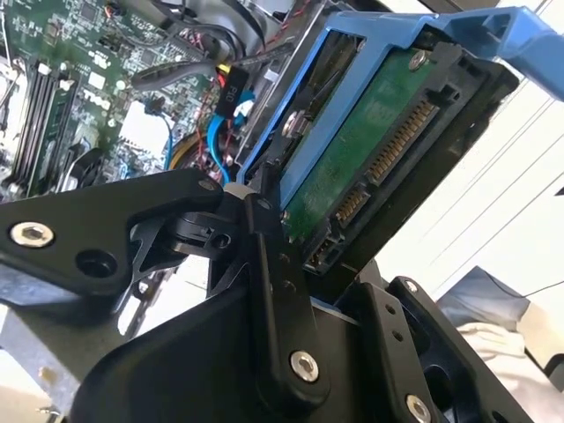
Point (x=263, y=55): less than 0.45 m from camera? Return a boolean.

True

Would you say point (x=243, y=25) is behind point (x=40, y=256), depth-wise, from the camera's view? Return a boolean.

True

Are the camera and point (x=77, y=105) separated by more than 0.72 m? Return a boolean.

False

